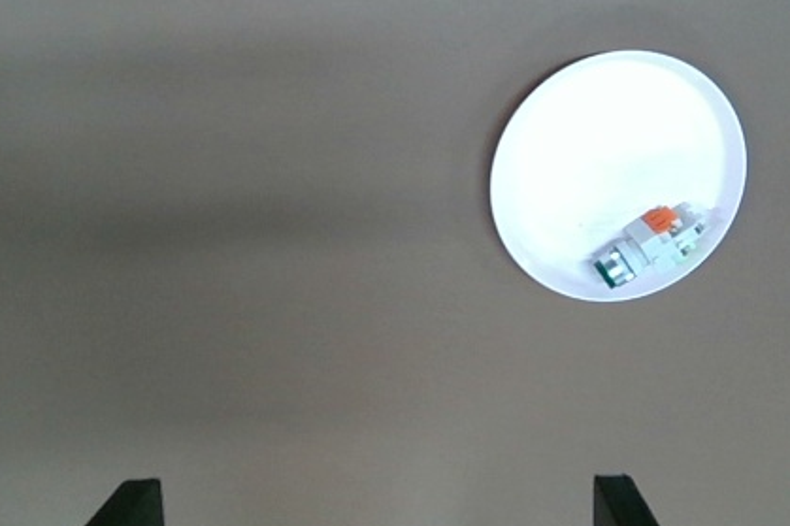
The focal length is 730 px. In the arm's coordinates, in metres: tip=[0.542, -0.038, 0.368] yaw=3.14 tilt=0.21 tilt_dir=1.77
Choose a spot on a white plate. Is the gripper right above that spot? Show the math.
White plate: pixel (630, 132)
Spot straight below the gripper: (383, 146)
Offset right in the picture ≈ 0.175 m
Offset up in the picture ≈ 0.006 m
Picture right, in the arm's axes = (cos(yaw), sin(yaw)) = (cos(3.14), sin(3.14)) = (-1.000, 0.002)
Picture up, in the arm's axes = (-sin(yaw), cos(yaw)) = (-0.002, -1.000)
Move = offset right × picture right + offset up × picture up = 0.175 × (-1.000, 0.002) + 0.006 × (-0.002, -1.000) = (-0.175, -0.006) m
Goal = tip + move = (0.542, -0.038) + (-0.175, -0.006) = (0.367, -0.044) m
Distance to move = √((-0.175)² + (-0.006)²) = 0.175 m
Lined up (within 0.02 m)? 0.175 ≥ 0.02, so no
